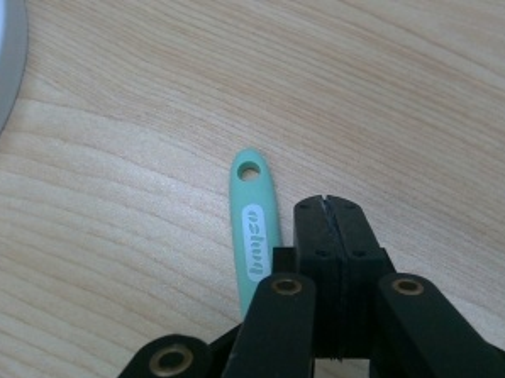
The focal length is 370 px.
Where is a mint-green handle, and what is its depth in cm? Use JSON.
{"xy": [255, 207], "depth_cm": 11.9}
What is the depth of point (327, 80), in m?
0.141
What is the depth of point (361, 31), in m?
0.148
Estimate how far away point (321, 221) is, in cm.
9.0
